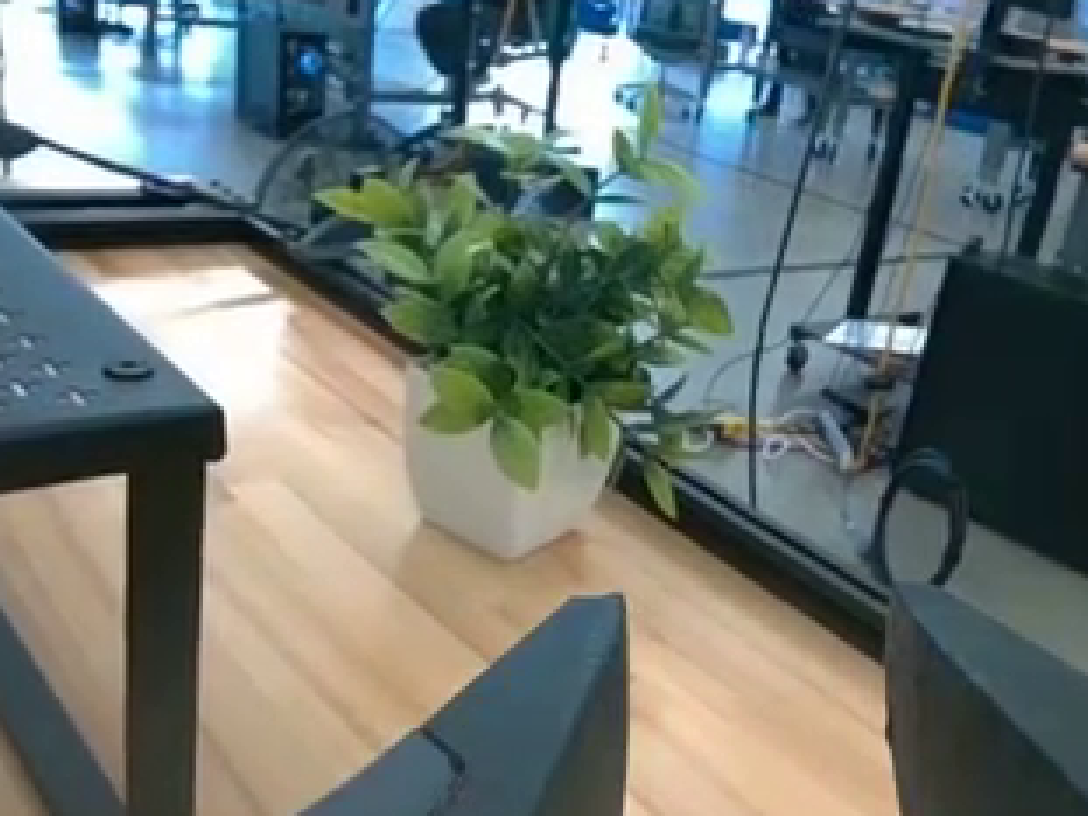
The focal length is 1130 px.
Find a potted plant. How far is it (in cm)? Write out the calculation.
Location: (550, 306)
Edges: (487, 129), (602, 490)
Size in pixels = sqrt((602 - 487)**2 + (490 - 129)**2) = 379 px
Physical size ~ 14.8 cm
Depth = focal length * physical size / size in pixels = 1130 * 14.8 / 379 = 44.1 cm
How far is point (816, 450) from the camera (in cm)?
274.0
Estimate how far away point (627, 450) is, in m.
0.50
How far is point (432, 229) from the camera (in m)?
0.43
